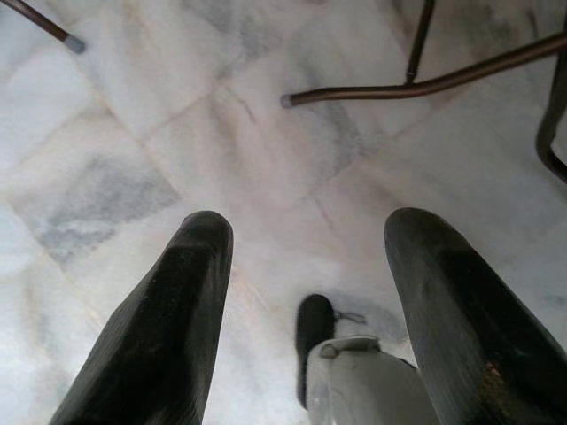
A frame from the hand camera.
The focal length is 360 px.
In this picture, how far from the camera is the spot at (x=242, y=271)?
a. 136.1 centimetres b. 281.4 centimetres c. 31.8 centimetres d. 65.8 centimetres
d.
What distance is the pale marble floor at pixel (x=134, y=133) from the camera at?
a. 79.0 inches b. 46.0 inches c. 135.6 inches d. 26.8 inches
d.
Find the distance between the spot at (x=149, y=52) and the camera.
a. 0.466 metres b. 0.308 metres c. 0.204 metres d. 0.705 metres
d.
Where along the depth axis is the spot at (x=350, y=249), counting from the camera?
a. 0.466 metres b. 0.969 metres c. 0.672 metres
c.
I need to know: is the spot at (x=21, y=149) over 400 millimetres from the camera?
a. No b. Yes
b.
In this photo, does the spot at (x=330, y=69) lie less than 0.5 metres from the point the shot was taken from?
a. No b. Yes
a.
